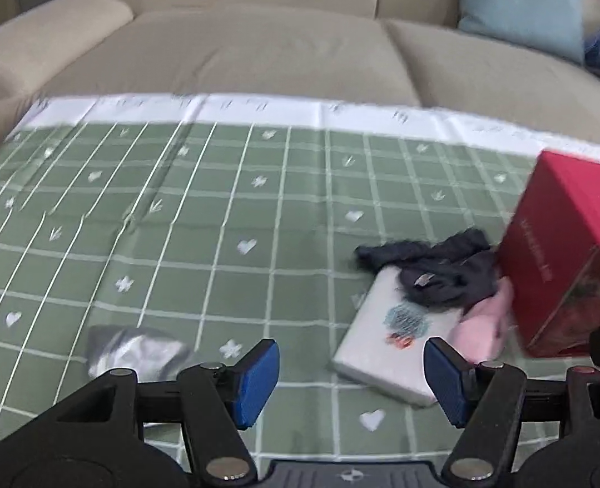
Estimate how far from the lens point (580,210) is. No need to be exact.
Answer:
Its depth is about 22 cm.
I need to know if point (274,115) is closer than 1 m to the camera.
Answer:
yes
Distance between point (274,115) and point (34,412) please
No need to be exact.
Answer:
43 cm
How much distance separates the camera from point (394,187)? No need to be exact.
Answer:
Roughly 42 cm from the viewpoint.
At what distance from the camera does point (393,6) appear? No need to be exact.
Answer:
Roughly 105 cm from the viewpoint.
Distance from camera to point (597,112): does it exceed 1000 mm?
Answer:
no
